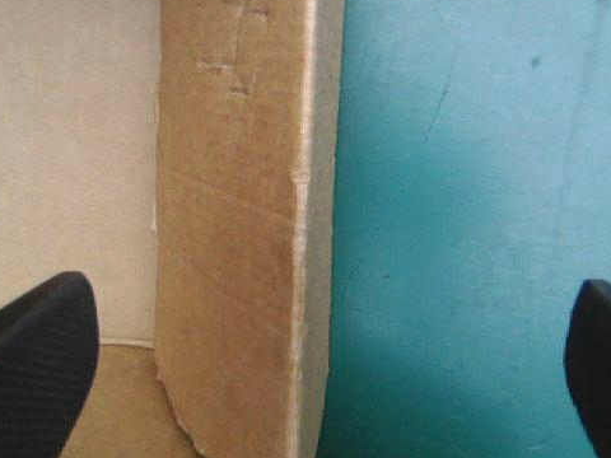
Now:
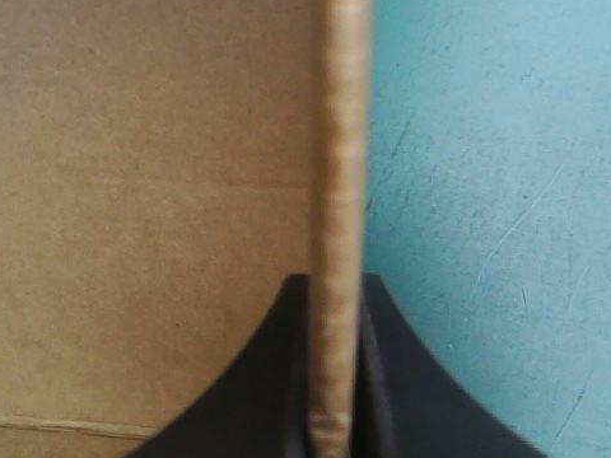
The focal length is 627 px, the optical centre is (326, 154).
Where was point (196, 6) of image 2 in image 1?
out of view
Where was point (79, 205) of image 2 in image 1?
out of view
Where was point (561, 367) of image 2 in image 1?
[419, 63]
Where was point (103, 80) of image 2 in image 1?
out of view
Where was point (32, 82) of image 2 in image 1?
out of view
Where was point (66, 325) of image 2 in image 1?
out of view
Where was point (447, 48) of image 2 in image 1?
out of view
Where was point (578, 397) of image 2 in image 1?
[442, 94]
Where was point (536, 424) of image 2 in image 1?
[398, 137]
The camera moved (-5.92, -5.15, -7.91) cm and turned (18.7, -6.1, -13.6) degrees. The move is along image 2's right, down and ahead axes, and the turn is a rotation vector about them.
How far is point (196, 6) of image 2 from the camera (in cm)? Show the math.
Same point in image 1: out of view, so can't triangulate
Estimated depth ≈ 17.5 cm
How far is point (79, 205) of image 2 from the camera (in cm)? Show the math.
Same point in image 1: out of view, so can't triangulate
Estimated depth ≈ 19.2 cm
